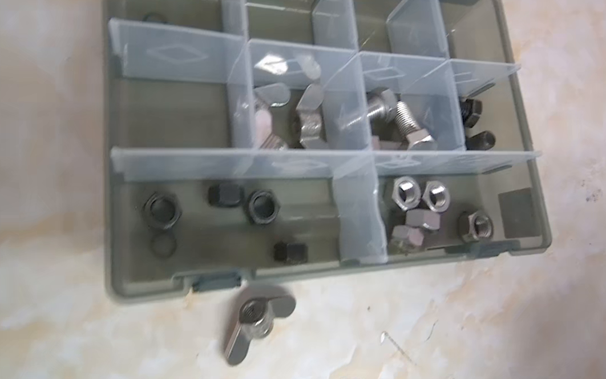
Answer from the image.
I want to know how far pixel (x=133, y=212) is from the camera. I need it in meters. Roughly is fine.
Estimated at 0.22 m.
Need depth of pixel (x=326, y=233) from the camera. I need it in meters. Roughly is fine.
It's about 0.27 m away.
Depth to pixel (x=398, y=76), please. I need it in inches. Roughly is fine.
Estimated at 11 in.
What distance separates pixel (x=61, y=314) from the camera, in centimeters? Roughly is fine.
20 cm from the camera.
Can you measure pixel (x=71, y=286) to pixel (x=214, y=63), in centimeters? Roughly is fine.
It comes to 15 cm.
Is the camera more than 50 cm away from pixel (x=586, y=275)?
No
